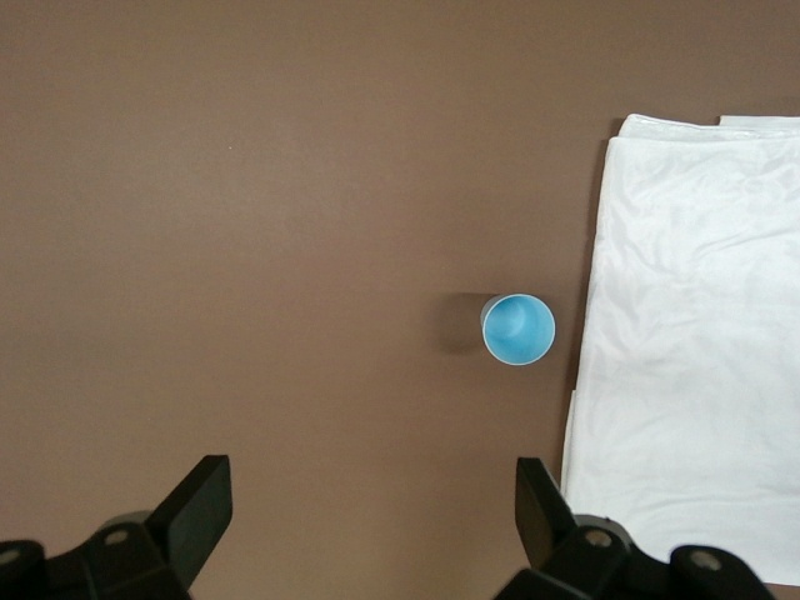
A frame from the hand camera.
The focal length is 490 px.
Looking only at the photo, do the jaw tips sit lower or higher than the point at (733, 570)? higher
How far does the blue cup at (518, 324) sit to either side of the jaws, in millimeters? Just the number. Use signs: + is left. -144
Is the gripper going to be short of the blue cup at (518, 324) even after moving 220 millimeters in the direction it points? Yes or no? yes
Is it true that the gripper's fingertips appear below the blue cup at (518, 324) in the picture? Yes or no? yes
